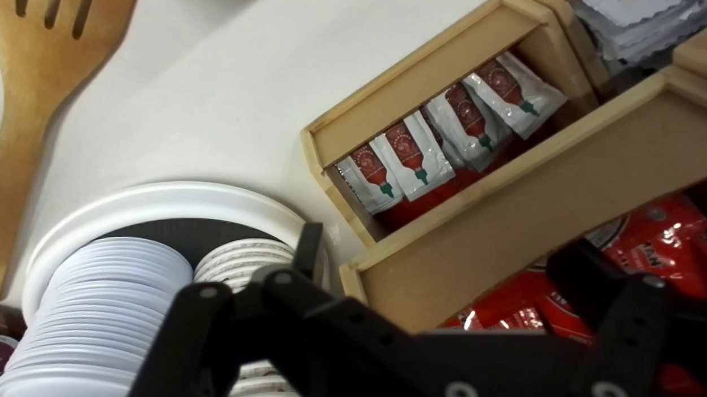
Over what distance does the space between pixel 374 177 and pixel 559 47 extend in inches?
5.31

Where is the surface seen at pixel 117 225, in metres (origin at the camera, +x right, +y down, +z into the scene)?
(-0.153, 0.018, 0.269)

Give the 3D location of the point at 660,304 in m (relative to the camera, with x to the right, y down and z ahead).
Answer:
(0.076, 0.026, 0.102)

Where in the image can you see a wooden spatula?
(25, 97)

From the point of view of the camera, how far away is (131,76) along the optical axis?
0.243 meters

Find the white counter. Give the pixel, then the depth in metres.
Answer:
(228,109), 0.268 metres

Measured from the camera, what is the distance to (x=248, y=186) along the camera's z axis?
30.8cm

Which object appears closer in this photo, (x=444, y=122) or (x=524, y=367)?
(x=524, y=367)

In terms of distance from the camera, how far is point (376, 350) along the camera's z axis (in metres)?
0.082

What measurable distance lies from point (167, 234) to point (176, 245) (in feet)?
0.038

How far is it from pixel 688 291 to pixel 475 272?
0.258 feet

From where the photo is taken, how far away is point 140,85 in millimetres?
247

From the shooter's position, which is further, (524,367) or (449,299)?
(449,299)

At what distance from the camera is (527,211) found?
0.163 metres

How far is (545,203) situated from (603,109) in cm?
4.8

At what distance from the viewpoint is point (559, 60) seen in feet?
0.772

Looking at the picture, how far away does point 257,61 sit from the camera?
0.254m

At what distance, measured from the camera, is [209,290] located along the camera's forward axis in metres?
0.108

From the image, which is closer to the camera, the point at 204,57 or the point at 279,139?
the point at 204,57
